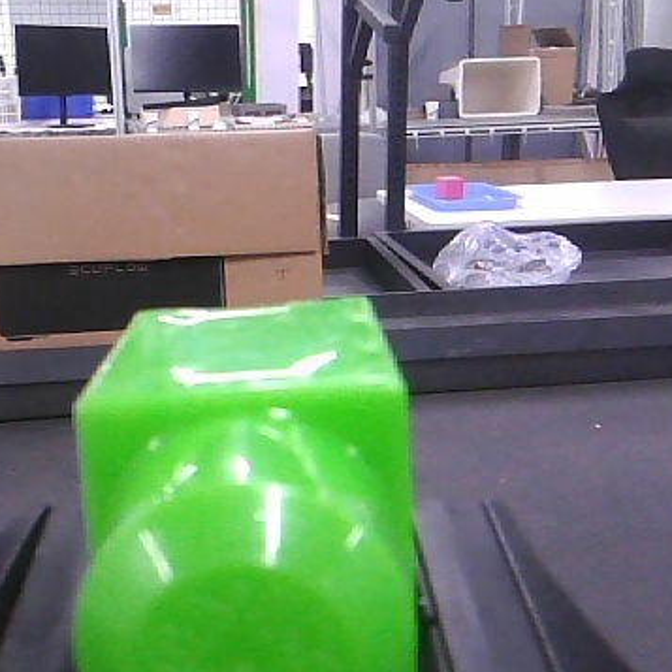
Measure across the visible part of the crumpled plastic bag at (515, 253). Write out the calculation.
True size ≈ 26.4 cm
Opposite edges: (435, 257), (580, 250)
Size in the image = sqrt((580 - 435)^2 + (257 - 250)^2) = 145 px
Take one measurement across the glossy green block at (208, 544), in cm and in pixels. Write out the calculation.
True size ≈ 3.1 cm
Opposite edges: (87, 544), (415, 544)
Size in the image = 415 - 87 = 328 px
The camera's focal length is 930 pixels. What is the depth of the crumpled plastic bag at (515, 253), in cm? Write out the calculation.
Distance from the camera = focal length * true size / size in the image = 930 * 26.4 / 145 = 169.3 cm
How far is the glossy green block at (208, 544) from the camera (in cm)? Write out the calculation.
Distance from the camera = focal length * true size / size in the image = 930 * 3.1 / 328 = 8.8 cm
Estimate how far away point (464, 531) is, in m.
0.10
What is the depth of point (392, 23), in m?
1.59
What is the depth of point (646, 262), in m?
1.96
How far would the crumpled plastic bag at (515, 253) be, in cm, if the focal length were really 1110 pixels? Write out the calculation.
Distance from the camera = focal length * true size / size in the image = 1110 * 26.4 / 145 = 202.1 cm
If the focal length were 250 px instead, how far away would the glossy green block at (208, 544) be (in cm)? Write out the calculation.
Distance from the camera = focal length * true size / size in the image = 250 * 3.1 / 328 = 2.4 cm
